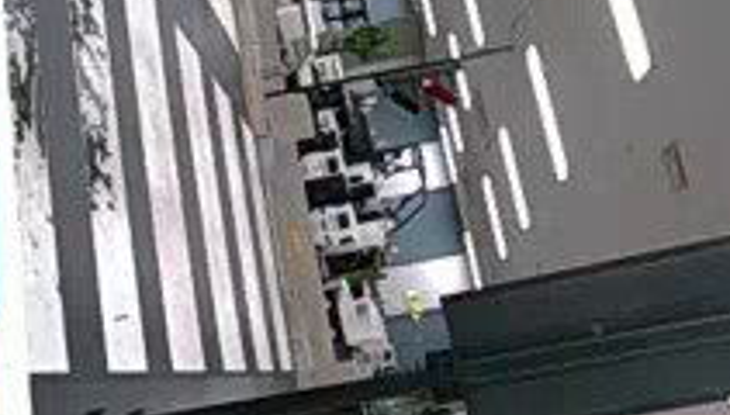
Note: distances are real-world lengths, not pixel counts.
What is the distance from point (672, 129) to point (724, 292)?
287.5 centimetres

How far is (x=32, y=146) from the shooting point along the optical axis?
2340 millimetres

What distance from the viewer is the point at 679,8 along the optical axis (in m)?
3.991

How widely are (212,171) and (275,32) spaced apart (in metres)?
3.362

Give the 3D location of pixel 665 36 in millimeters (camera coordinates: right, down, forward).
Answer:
(1562, -903, 4231)

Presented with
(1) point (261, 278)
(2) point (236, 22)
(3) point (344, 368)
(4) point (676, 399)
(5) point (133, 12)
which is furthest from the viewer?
(3) point (344, 368)

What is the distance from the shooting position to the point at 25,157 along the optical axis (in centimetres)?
228.7

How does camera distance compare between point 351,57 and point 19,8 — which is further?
point 351,57

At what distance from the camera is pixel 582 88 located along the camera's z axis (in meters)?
5.668

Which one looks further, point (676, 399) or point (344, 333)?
point (344, 333)

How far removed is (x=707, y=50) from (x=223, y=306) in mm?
2898

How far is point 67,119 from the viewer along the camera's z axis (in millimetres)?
2673

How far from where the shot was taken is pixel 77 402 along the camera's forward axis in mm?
2311

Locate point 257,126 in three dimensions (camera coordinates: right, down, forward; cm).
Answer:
(-102.0, -75.9, 698.4)

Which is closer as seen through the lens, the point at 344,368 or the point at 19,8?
the point at 19,8

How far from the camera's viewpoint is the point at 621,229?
18.136 ft

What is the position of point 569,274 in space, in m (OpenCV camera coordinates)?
(0.457, 0.156, 1.801)

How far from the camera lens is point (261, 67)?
735.5 centimetres

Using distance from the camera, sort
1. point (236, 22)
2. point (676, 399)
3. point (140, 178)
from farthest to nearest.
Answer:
point (236, 22)
point (140, 178)
point (676, 399)

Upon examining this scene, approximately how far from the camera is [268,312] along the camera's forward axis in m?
5.850

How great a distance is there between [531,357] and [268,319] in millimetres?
4321

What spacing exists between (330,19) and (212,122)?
3286mm

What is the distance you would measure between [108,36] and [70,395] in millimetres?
1775
